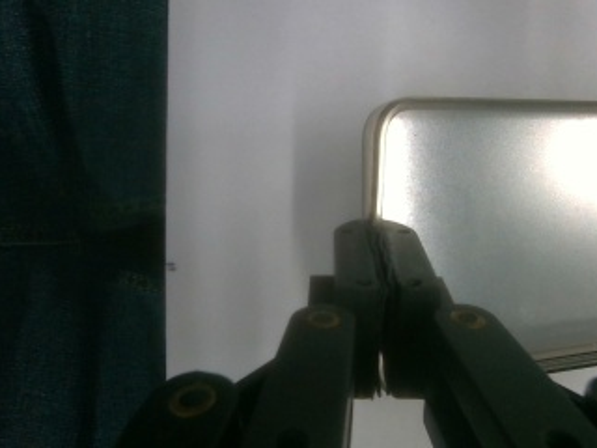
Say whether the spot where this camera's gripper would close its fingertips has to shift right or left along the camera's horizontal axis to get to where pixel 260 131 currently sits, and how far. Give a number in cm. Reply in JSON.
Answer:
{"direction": "left", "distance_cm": 3.1}

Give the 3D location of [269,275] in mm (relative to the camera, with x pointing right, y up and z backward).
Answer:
(-10, -18, -145)

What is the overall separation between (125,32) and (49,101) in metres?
0.044

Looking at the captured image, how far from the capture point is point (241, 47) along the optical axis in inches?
5.40

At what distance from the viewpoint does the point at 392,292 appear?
80 mm

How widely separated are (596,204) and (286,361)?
14.8cm

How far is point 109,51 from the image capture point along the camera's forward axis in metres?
0.183

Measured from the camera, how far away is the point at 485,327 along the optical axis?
0.066 metres

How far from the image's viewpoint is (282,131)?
14.1cm

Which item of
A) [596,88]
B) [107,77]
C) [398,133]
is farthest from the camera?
[107,77]

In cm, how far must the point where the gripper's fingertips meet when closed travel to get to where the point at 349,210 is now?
3.5

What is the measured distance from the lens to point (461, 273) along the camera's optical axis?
0.470 ft

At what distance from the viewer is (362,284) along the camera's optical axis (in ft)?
0.259

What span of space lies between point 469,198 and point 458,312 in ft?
0.252

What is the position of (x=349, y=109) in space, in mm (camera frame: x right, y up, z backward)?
(18, 40, -141)

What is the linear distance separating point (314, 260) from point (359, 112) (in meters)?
0.055

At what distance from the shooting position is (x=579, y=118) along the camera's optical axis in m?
0.137

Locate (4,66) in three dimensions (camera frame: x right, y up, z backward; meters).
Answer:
(-0.119, 0.064, -0.175)

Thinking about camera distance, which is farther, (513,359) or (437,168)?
(437,168)

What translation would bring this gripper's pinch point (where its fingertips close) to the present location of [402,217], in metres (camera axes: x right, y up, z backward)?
(0.016, 0.009, -0.022)

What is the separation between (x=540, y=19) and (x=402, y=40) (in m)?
0.054

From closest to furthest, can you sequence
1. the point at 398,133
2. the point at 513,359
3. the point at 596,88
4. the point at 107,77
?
the point at 513,359 → the point at 398,133 → the point at 596,88 → the point at 107,77

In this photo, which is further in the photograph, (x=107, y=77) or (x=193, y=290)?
(x=107, y=77)

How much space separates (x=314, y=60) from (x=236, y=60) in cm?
2.6

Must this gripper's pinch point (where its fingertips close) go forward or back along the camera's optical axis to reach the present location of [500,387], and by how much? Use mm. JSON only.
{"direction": "back", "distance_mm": 59}

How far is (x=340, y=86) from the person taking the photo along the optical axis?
0.461ft
